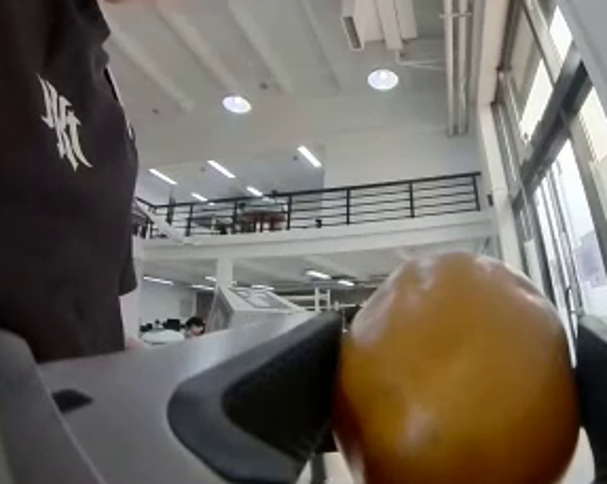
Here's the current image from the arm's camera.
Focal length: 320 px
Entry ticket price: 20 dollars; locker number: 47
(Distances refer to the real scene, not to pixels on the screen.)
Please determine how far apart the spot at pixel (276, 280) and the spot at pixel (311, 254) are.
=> 150 centimetres
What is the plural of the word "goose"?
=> The plural of "goose" is "geese".
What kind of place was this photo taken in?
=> It was taken inside a large, bright room with a high white ceiling and an upper level.
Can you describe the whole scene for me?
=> A rounded orange-brown object is held close to the camera between dark gripper fingers. Someone in a black top with a white design stands on the left. Behind them is a bright, high-ceilinged room with an upper level, a black railing and tall windows on the right.
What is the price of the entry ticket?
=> The entry ticket costs 20 dollars.
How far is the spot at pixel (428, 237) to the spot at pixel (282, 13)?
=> 450 centimetres
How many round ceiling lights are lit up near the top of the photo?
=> Two round lights.
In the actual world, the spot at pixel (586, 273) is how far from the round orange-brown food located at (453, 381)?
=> 295 centimetres
